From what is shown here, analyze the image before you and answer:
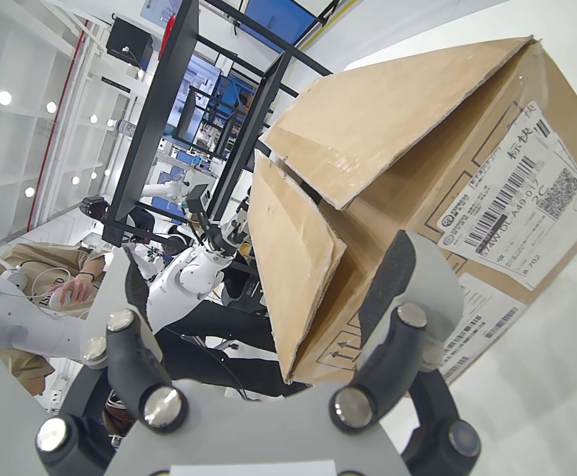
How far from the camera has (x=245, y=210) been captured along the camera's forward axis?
513 mm

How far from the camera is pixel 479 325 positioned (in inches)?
8.18

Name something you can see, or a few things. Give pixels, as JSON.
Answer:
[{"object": "shipping label", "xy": [515, 175]}]

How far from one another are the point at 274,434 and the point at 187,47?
1.114 meters

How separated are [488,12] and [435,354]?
1.582ft

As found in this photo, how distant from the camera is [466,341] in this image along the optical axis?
0.214 m

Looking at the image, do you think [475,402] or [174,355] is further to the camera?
[174,355]

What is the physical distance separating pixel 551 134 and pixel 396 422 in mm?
296

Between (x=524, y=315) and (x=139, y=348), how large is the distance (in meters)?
0.279

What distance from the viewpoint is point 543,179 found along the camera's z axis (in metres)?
0.159

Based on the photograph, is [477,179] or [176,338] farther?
[176,338]

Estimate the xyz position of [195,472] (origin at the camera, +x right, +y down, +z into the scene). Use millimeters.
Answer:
(-21, 52, 58)

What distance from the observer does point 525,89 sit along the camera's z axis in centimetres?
13.2

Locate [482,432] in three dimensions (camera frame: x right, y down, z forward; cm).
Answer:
(16.0, 16.1, 21.9)

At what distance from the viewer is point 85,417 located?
0.068 meters

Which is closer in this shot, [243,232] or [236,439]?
[236,439]

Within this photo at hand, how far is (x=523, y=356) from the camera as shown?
0.210m

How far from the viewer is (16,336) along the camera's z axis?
1.497 feet
